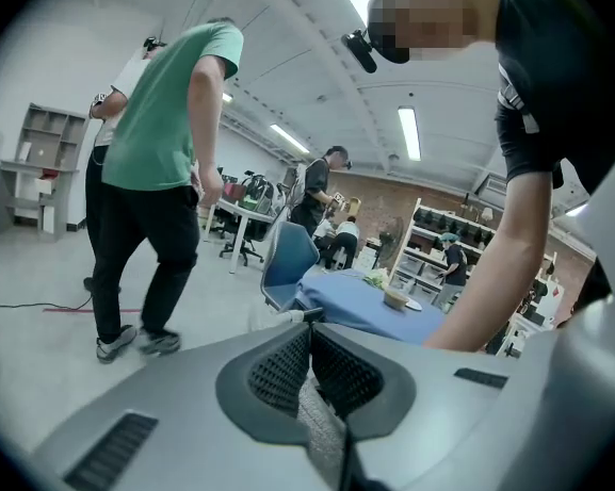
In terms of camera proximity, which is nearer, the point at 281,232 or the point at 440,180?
the point at 281,232

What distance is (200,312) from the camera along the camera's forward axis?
3.462 feet

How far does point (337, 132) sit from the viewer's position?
314.0 cm

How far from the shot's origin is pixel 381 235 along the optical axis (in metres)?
2.69

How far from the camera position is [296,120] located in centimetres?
313.1

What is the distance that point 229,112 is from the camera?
300.9cm

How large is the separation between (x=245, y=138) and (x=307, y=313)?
5.54 meters

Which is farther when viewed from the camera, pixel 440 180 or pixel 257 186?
pixel 440 180

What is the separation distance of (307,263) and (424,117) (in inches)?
109.38

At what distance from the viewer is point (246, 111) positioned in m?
3.11

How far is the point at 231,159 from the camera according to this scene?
426.8 centimetres

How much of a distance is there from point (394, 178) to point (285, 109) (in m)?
3.03

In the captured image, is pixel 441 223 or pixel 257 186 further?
pixel 441 223

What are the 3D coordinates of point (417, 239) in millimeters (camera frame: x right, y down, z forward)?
(2439, -141, 3177)

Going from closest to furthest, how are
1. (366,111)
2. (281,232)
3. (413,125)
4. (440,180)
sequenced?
(281,232)
(413,125)
(366,111)
(440,180)

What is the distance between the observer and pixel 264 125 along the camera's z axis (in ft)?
11.79

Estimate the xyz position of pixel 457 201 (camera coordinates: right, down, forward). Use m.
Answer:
(3.410, -0.995, 2.800)

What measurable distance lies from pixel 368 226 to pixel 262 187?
3034mm

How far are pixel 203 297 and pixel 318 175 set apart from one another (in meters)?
1.46

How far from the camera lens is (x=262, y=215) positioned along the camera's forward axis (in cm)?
181.3

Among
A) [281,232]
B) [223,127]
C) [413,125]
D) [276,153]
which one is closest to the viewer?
[281,232]

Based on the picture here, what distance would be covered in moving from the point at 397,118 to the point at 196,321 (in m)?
3.61

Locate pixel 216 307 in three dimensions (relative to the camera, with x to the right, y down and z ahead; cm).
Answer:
(-74.9, 51.1, 119.0)
